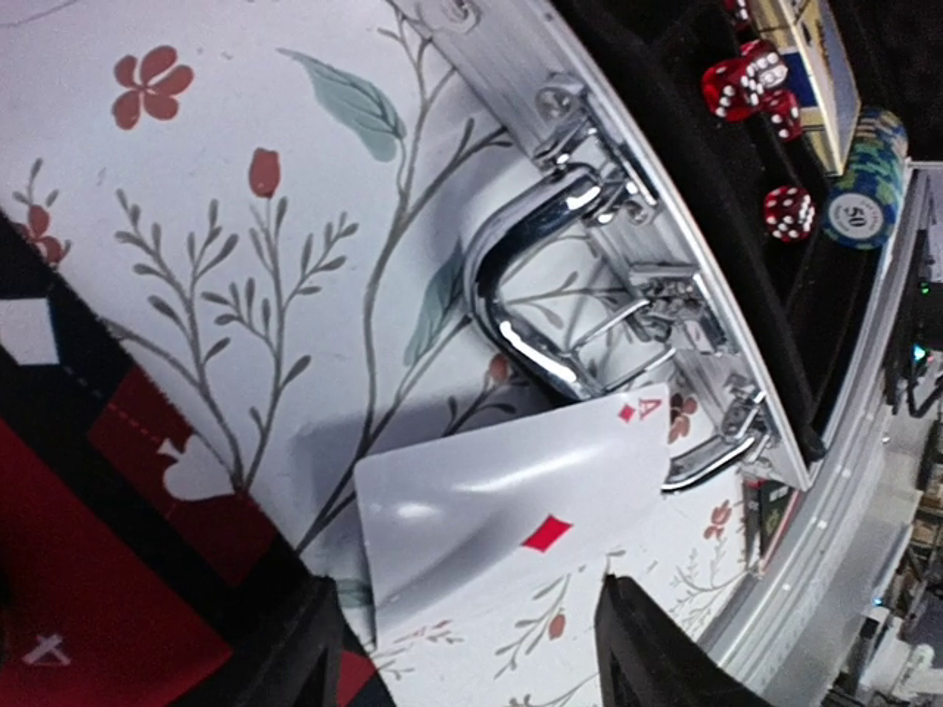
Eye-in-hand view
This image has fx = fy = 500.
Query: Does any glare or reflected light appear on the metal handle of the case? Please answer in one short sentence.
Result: Yes, bright reflections are visible on the shiny metal handle.
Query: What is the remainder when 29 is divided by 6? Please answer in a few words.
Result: The remainder is five.
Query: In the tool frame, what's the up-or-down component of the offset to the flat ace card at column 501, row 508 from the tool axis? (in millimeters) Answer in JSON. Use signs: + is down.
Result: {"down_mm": -10}
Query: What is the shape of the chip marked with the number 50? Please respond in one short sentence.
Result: The chip is round and disc-shaped.
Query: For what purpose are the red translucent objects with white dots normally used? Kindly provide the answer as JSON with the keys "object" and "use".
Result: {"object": "dice", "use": "rolling to generate random numbers in games"}
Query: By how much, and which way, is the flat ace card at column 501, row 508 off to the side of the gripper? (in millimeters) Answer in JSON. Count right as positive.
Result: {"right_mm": 7}
